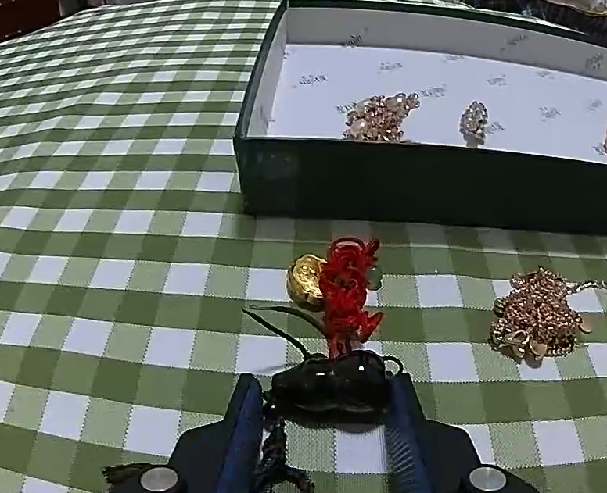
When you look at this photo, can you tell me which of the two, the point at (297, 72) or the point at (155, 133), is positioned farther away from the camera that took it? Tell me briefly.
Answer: The farther one is the point at (297, 72).
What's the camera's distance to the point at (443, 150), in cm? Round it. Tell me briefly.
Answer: Depth: 16 centimeters.
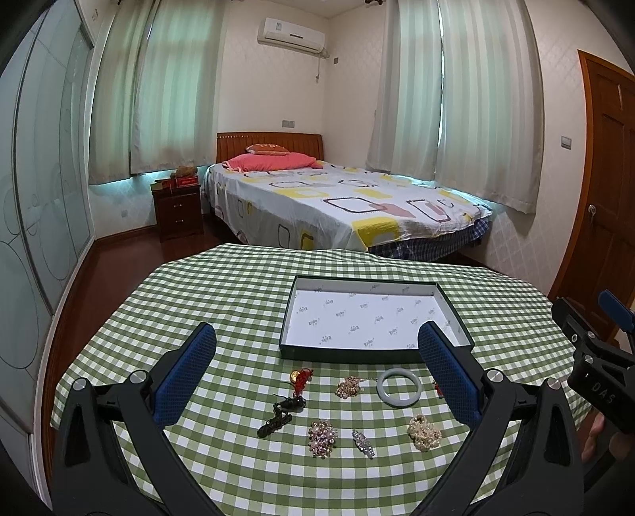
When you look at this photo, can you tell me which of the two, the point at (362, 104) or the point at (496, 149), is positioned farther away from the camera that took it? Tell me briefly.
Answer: The farther one is the point at (362, 104).
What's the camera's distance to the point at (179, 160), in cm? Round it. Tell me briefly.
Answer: Depth: 202 centimeters.
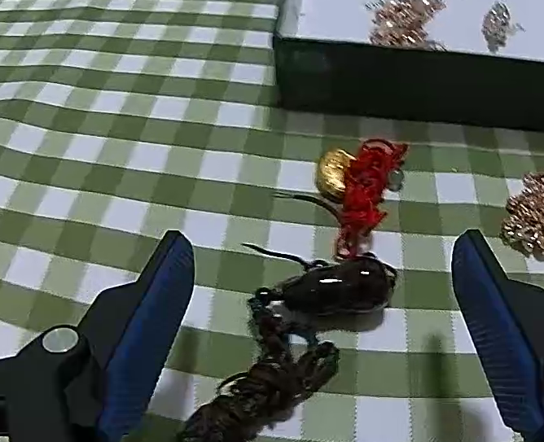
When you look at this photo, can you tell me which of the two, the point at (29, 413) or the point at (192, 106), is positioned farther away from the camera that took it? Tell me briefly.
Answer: The farther one is the point at (192, 106).
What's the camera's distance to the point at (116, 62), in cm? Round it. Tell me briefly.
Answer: Depth: 23 centimeters.
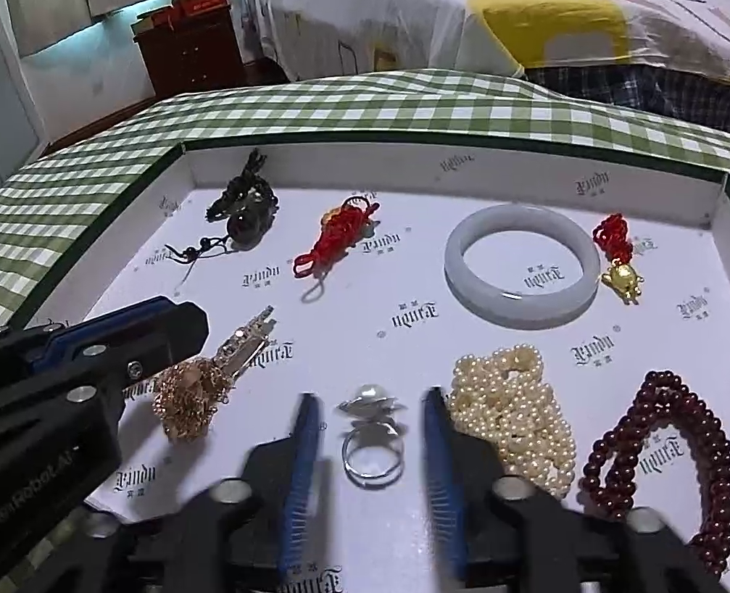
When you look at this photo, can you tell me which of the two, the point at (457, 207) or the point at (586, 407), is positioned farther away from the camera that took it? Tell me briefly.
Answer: The farther one is the point at (457, 207).
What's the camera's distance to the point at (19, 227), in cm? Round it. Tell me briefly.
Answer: Depth: 32 centimeters.
